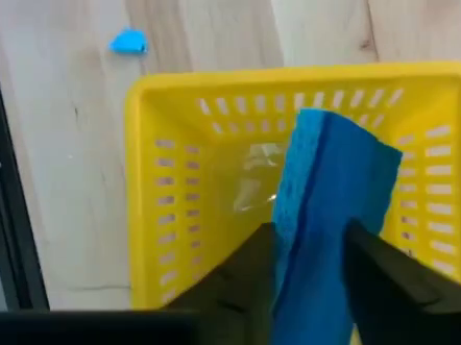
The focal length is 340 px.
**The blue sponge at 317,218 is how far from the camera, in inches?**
3.8 inches

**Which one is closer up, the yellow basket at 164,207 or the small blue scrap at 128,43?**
The yellow basket

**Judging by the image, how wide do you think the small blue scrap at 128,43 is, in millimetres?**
18 millimetres

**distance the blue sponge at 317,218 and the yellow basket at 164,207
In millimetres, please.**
64 millimetres

